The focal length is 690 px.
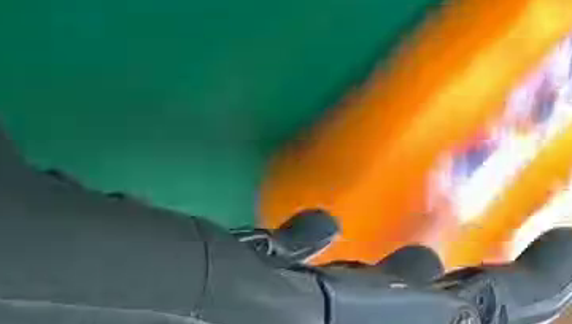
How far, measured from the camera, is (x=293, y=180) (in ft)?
1.143

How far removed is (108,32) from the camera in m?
0.256

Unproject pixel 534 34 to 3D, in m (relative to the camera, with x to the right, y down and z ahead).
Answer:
(0.102, -0.053, 0.269)

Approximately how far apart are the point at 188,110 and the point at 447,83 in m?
0.112

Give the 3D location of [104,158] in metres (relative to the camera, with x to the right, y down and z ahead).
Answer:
(-0.075, -0.003, 0.312)

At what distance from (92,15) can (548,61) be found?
0.178 m

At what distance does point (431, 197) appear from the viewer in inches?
12.56

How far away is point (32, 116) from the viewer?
10.91 inches

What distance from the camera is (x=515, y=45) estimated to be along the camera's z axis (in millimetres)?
273

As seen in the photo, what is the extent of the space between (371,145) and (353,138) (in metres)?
0.012

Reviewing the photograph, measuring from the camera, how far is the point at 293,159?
35.5 centimetres

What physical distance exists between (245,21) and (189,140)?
2.82 inches

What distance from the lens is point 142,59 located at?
0.274m

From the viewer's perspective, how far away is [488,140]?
30.0cm

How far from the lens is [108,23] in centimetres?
25.3

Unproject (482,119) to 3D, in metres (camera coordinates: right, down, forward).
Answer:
(0.086, -0.018, 0.292)

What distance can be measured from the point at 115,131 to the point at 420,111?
127 mm
